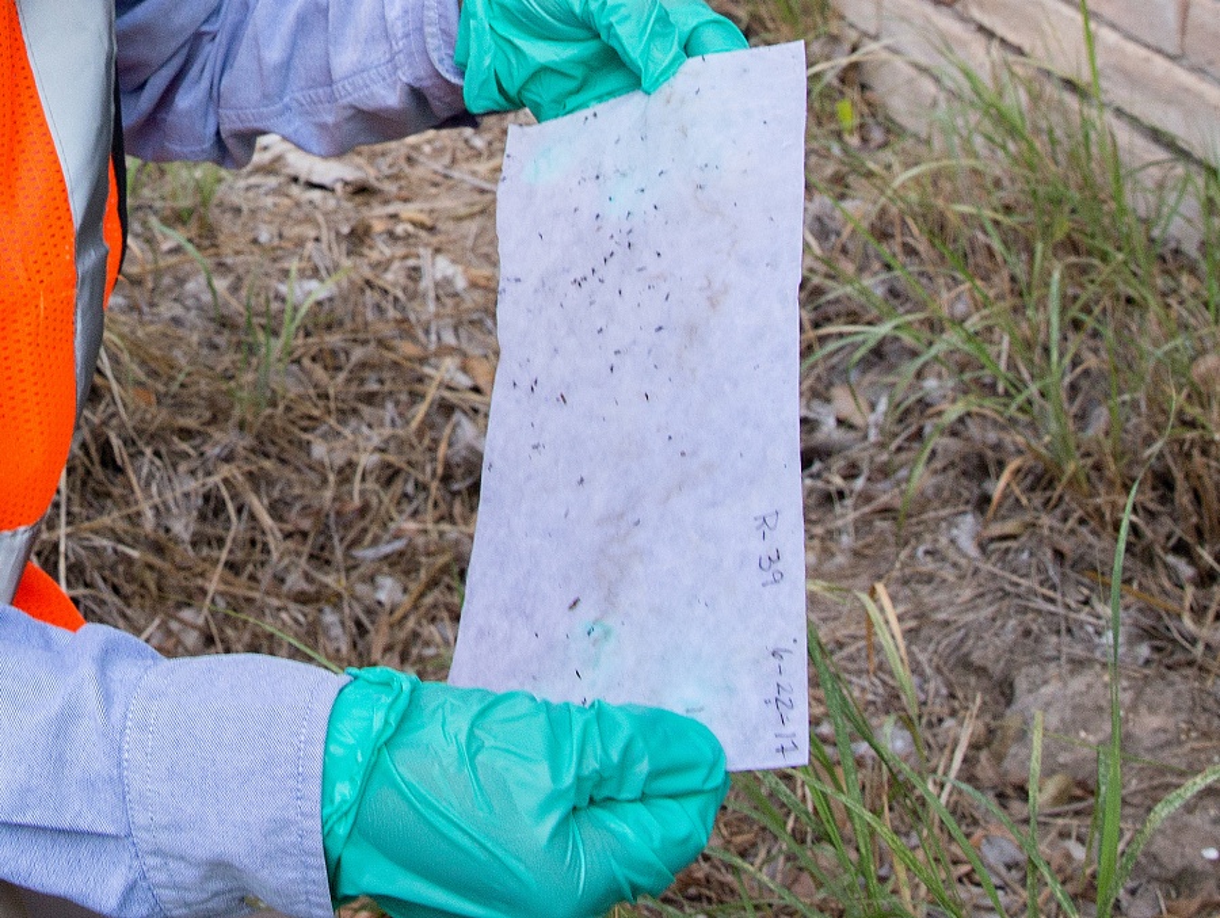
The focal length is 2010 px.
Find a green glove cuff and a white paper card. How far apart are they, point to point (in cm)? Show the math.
Green glove cuff: at (358, 750), depth: about 76.8 cm
White paper card: at (651, 412), depth: about 85.8 cm
Offset across the image: about 17.4 cm
Depth offset = 85.8 - 76.8 = 9.0 cm
Total distance = sqrt(offset across the image^2 + depth offset^2) = sqrt(17.4^2 + 9.0^2) = 19.6 cm
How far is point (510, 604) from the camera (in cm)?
87.7
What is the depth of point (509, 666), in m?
0.869
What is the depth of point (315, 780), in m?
0.756
